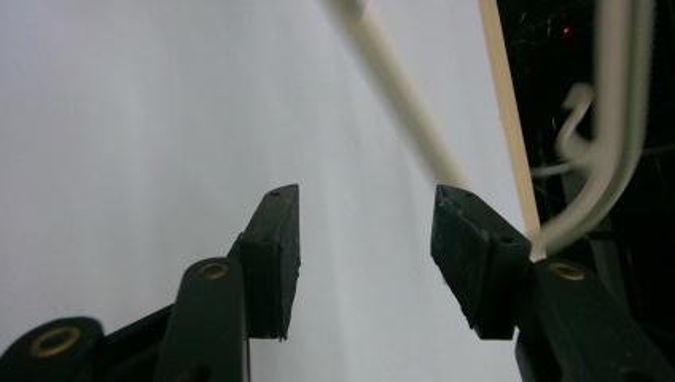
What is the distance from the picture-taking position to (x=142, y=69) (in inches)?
7.32

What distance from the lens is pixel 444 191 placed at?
9.6 cm

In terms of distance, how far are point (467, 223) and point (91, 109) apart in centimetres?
18.1

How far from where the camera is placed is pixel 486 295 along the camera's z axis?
0.245ft

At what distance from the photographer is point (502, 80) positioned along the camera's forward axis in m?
0.492

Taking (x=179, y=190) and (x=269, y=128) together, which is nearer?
(x=179, y=190)

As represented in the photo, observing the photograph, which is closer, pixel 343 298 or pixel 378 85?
pixel 343 298

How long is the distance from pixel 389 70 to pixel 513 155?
0.849ft

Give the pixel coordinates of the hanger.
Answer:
(398,88)

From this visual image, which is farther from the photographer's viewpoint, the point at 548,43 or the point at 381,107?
the point at 548,43

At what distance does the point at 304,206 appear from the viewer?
0.753 ft

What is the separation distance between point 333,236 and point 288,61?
0.419 feet

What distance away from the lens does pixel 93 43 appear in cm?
17.4

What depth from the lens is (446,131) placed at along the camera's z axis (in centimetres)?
34.7

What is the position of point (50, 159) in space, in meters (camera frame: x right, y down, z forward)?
(-0.130, -0.014, 0.156)

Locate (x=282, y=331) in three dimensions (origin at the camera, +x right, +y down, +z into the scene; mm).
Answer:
(-12, 32, 77)

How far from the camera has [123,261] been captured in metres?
0.165

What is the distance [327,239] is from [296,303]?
0.046 meters
